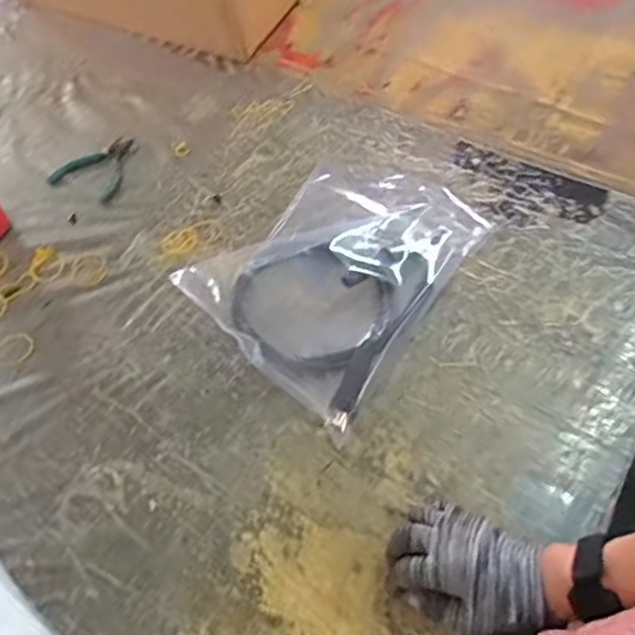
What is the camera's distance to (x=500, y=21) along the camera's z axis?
3.146 feet

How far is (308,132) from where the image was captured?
868 mm

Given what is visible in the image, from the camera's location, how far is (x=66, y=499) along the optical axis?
0.604 meters

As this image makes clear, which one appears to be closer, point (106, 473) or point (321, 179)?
point (106, 473)

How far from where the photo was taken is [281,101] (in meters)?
0.910

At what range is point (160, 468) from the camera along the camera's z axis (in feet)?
2.001

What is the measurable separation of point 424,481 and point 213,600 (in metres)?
0.207

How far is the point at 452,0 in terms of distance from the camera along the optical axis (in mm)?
971

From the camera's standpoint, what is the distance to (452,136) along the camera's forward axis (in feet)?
2.817

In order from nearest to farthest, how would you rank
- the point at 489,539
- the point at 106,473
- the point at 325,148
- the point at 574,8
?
the point at 489,539 → the point at 106,473 → the point at 325,148 → the point at 574,8

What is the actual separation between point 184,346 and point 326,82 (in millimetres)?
476

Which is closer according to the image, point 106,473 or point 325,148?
point 106,473

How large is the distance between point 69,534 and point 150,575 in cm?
8.8

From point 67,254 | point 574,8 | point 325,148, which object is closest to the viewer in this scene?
point 67,254

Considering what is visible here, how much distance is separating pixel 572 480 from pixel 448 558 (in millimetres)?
152

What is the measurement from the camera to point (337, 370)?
0.639 metres

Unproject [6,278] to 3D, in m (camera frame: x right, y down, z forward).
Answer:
(-0.364, -0.047, 0.753)

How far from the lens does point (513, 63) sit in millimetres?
938

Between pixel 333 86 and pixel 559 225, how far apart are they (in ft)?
1.300

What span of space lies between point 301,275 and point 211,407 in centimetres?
17.4

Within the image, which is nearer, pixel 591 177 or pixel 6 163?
pixel 591 177

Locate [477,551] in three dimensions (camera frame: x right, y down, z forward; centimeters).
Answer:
(12.4, 17.9, 49.9)

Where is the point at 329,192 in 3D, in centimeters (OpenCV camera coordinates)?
(1.5, -15.5, 78.1)
